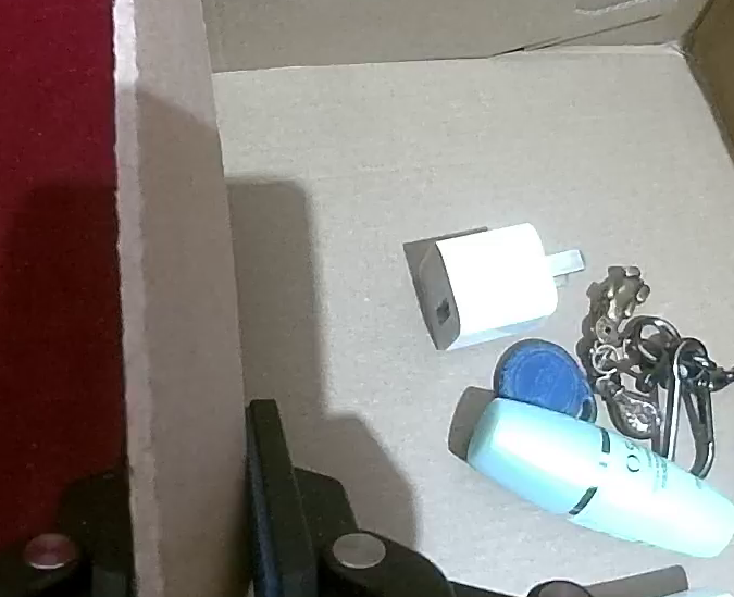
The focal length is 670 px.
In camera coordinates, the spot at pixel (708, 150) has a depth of 24 cm.
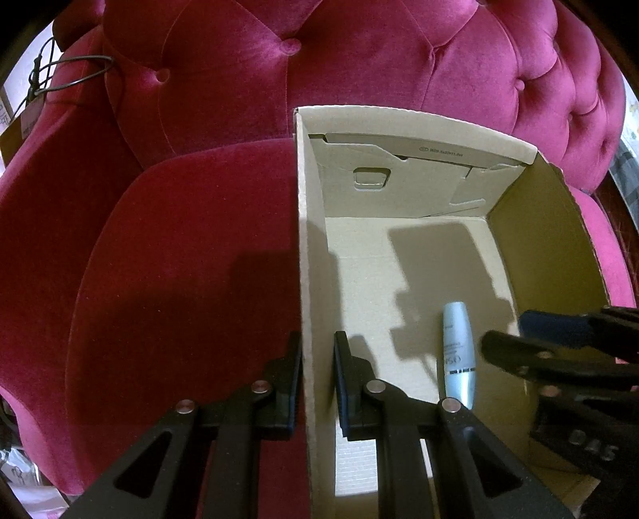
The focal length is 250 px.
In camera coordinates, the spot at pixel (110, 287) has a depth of 21 cm.
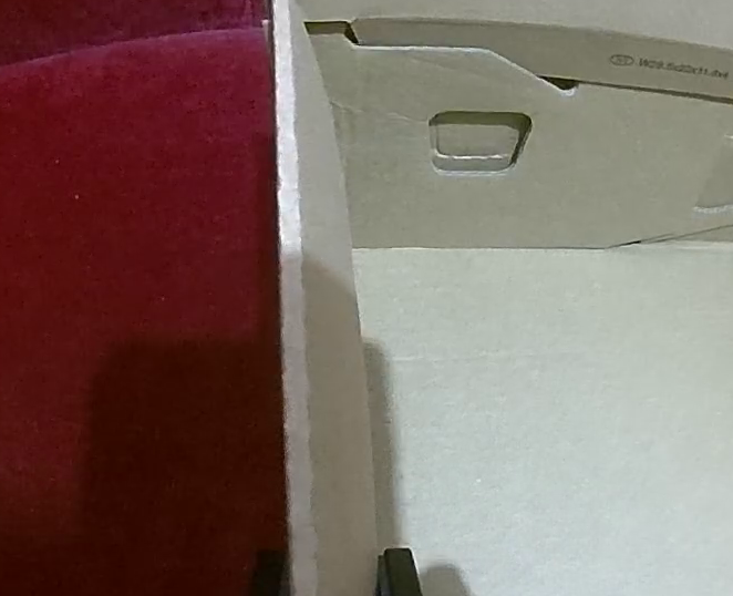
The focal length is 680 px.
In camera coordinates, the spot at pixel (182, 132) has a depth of 28 cm.
